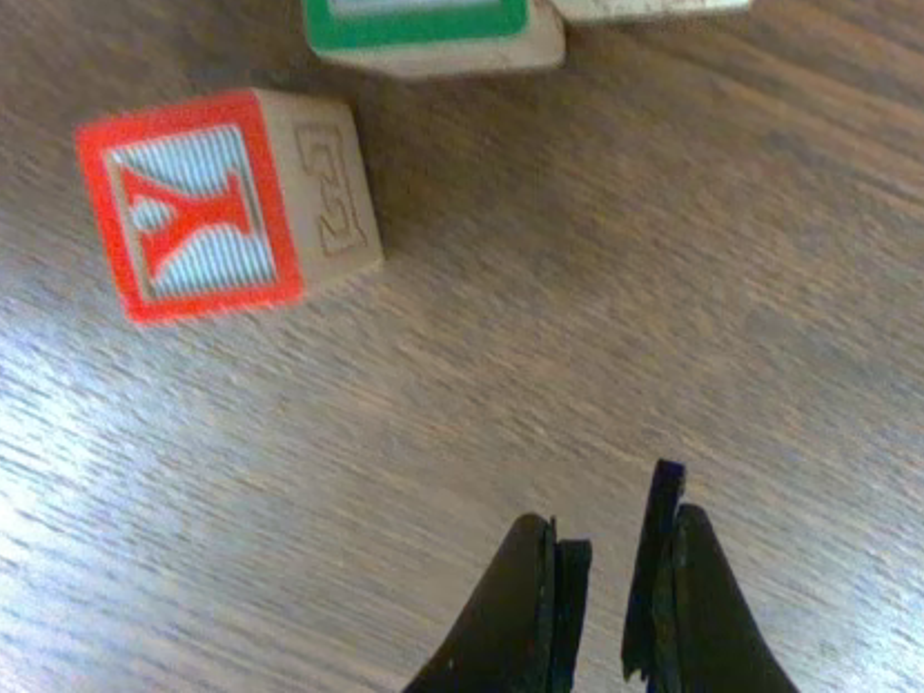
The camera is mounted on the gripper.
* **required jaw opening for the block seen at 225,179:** 40 millimetres.
